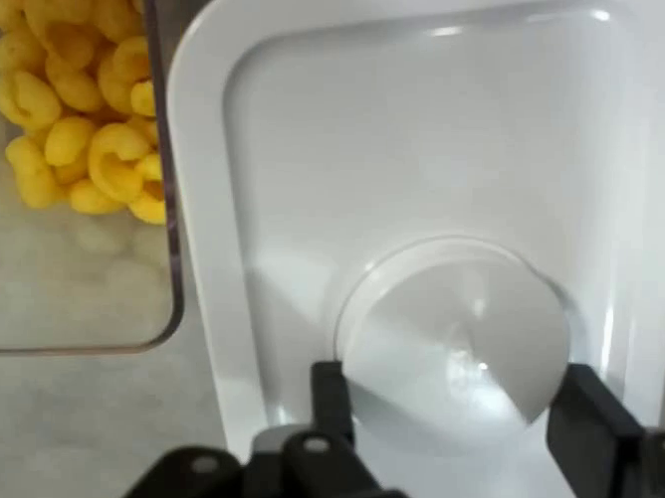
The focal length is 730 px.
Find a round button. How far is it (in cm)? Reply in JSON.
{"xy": [454, 345], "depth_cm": 16.0}
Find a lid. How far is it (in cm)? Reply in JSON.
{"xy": [431, 124], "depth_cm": 15.0}
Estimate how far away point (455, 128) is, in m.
0.150
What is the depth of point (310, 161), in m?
0.151
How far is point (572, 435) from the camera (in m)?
0.155
